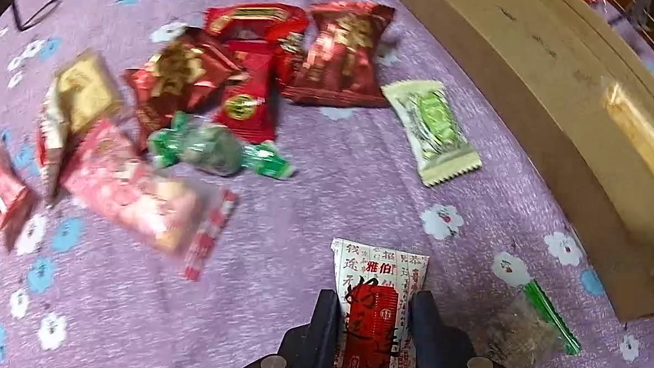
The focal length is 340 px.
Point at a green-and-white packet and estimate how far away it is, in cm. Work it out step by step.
Pixel: (431, 130)
Edge pixels: (406, 137), (455, 116)
Span in pixels = sqrt((455 - 406)^2 + (137 - 116)^2) = 53 px
Real span ≈ 2.7 cm
Distance from the camera = focal length * real span / span in pixels = 340 * 2.7 / 53 = 17.3 cm
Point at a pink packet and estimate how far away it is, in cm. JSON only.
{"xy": [132, 190], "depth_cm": 11.5}
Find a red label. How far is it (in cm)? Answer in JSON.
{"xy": [370, 336], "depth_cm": 11.2}
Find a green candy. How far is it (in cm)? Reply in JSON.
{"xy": [209, 149], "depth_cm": 13.3}
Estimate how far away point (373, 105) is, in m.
0.177
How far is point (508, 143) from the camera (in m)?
0.182
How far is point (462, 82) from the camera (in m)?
0.197
